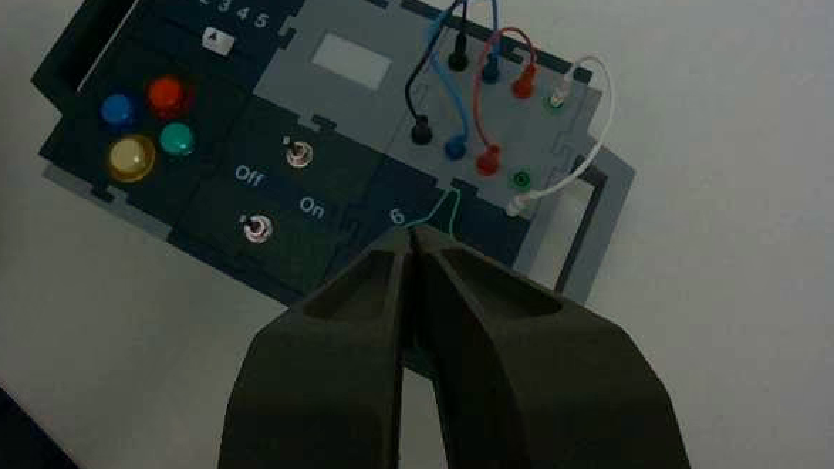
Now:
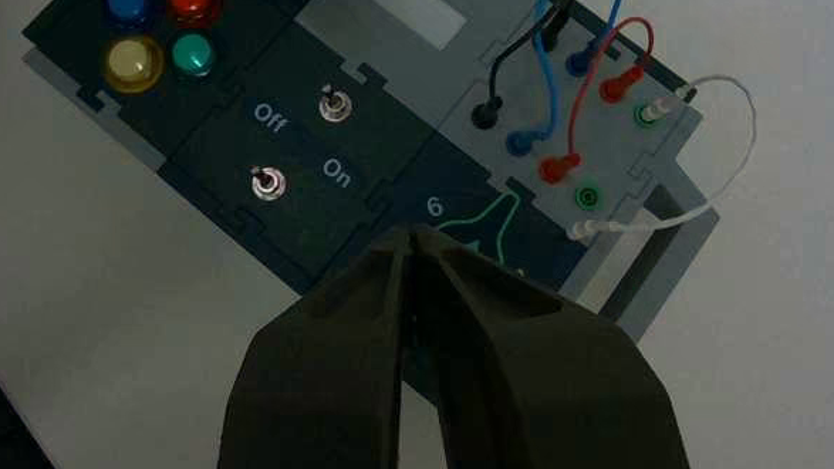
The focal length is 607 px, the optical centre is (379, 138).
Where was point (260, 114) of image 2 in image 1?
[240, 174]
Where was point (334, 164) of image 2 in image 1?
[308, 200]
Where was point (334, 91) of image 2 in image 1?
[294, 142]
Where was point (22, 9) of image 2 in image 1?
[34, 135]
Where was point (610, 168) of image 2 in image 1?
[534, 151]
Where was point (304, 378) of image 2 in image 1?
on the gripper
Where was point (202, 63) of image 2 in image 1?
[186, 144]
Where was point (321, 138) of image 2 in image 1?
[293, 182]
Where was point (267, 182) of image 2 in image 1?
[256, 227]
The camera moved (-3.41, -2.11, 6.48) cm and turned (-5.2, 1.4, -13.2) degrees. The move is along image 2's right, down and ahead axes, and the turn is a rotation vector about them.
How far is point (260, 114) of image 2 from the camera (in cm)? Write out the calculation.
In image 1: (240, 174)
Lens distortion: small
With the camera's turn undone = (240, 174) rotated by (5.2, -1.4, 13.2) degrees = (226, 85)
Disparity in x = 226 - 260 = -34 px
Pixels from centre = 226 - 379 = -153 px
Depth = (focal length * move right - pixels from centre * move ahead) / disparity = (607 * (-3.41) - (-153) * 6.48) / (-34) = (-2069.87 - (-991.44)) / (-34) = -1078.43 / (-34) = 31.7 cm
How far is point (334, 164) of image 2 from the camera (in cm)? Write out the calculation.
In image 1: (308, 200)
Lens distortion: small
With the camera's turn undone = (308, 200) rotated by (5.2, -1.4, 13.2) degrees = (287, 126)
Disparity in x = 287 - 334 = -47 px
Pixels from centre = 287 - 379 = -92 px
Depth = (focal length * move right - pixels from centre * move ahead) / disparity = (607 * (-3.41) - (-92) * 6.48) / (-47) = (-2069.87 - (-596.16)) / (-47) = -1473.71 / (-47) = 31.4 cm
